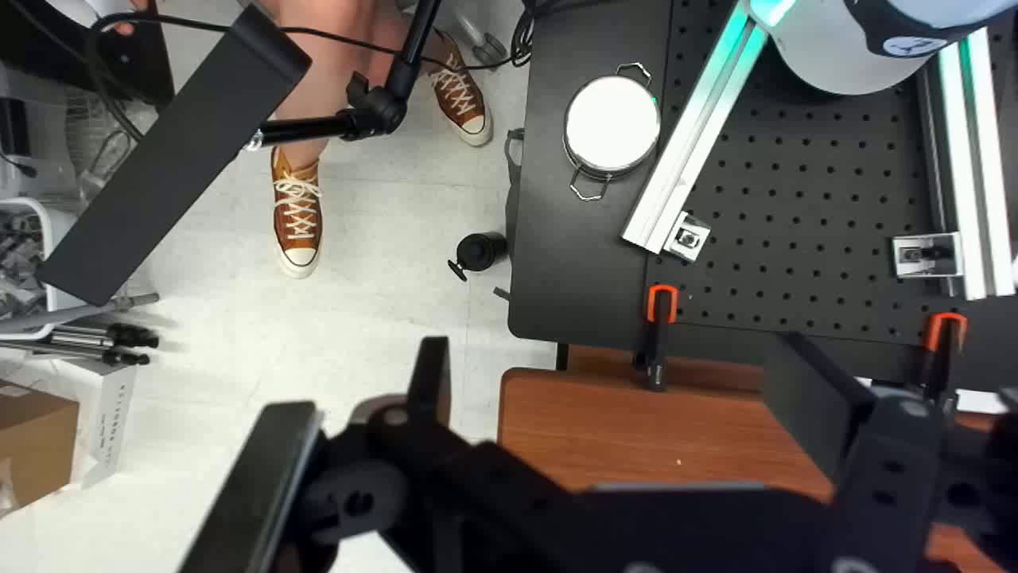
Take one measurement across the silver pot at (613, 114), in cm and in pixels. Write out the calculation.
Real size ≈ 8.5 cm
Edges: (563, 138), (659, 124)
Apparent size = √((659 − 563)² + (138 − 124)²) = 97 px
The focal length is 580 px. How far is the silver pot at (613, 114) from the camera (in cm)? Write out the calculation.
Depth = focal length × real size ÷ apparent size = 580 × 8.5 ÷ 97 = 50.8 cm
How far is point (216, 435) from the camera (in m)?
1.64
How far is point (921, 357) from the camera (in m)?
0.59
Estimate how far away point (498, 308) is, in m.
1.49
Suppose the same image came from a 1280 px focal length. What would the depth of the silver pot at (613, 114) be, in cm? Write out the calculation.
Depth = focal length × real size ÷ apparent size = 1280 × 8.5 ÷ 97 = 112.2 cm
